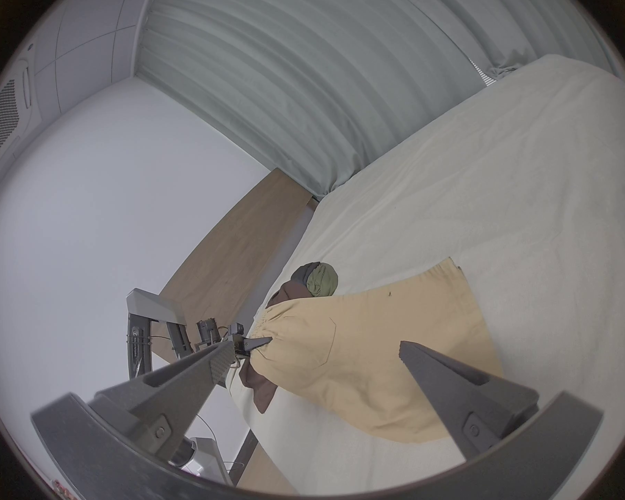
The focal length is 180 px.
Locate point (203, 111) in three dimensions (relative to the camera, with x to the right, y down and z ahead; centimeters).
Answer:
(-93.1, -117.9, 114.4)

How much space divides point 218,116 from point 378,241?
1.56 metres

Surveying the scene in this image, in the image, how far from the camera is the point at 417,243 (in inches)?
14.42

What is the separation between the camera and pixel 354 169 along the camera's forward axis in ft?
3.93

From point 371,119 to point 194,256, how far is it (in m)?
1.31

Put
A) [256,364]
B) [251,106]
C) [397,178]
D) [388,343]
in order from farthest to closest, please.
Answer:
[251,106] > [397,178] > [256,364] > [388,343]

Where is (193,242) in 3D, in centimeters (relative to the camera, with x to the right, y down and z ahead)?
(-69.2, -4.4, 93.0)

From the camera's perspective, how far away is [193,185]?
104.2cm

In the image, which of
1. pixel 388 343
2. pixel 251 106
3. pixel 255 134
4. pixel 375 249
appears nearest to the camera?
pixel 388 343

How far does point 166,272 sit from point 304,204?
1.07 meters

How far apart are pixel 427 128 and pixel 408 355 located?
112.1cm

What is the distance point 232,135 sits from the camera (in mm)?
1274

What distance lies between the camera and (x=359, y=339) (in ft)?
1.03

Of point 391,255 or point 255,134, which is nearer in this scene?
point 391,255

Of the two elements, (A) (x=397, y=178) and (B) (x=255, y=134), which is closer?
(A) (x=397, y=178)

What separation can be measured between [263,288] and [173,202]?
2.613 ft

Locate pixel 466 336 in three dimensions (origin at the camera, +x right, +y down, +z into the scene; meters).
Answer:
(0.210, 0.116, 0.179)

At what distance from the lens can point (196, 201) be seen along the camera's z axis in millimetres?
1024

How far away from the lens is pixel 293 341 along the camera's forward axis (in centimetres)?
36.8

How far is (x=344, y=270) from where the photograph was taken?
1.794 feet

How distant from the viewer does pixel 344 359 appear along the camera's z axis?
0.985 feet

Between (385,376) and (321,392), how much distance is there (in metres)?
0.11
